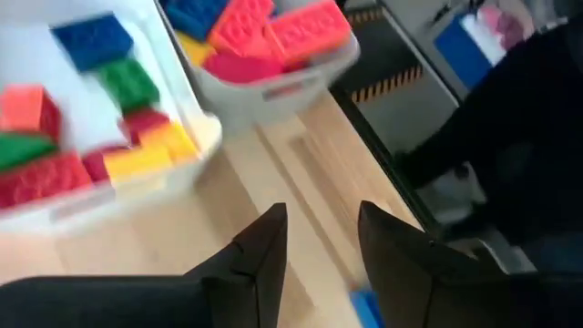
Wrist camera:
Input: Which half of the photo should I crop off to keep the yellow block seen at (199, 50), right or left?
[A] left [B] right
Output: [B]
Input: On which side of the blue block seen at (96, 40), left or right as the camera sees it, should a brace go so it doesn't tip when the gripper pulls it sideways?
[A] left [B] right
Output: [B]
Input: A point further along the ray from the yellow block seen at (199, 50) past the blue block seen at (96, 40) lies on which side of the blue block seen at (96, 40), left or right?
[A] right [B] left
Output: [B]
